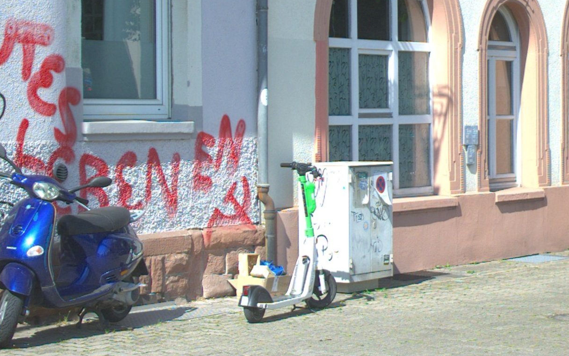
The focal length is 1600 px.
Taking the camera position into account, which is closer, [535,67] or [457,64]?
[457,64]

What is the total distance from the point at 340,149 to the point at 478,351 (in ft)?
13.7

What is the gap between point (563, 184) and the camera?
1798 centimetres

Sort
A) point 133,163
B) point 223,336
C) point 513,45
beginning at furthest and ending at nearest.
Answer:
1. point 513,45
2. point 133,163
3. point 223,336

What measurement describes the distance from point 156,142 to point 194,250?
3.09 ft

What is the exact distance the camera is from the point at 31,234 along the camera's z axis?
10712mm

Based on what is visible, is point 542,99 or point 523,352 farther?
point 542,99

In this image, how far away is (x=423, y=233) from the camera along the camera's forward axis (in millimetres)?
15610

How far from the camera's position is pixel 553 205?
17682mm

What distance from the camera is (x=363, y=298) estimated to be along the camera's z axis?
1361 centimetres

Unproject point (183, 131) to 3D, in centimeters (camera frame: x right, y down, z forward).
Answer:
(-81, -36, 1277)

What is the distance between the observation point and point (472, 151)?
16.4 metres

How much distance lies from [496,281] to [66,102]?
507 cm

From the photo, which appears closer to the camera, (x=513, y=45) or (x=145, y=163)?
(x=145, y=163)

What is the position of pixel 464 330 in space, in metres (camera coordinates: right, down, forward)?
(1.32, 1.11, 11.74)

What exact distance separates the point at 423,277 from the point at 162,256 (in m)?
3.46

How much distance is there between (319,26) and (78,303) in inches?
173

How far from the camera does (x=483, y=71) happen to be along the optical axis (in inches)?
651

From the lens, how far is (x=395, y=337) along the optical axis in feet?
37.2

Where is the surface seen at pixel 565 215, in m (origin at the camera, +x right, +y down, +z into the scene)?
(3.17, 0.42, 17.96)

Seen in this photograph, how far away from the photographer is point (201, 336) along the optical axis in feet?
37.3

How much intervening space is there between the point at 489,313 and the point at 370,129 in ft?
10.2

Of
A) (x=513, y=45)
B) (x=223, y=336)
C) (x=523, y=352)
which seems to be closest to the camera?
(x=523, y=352)
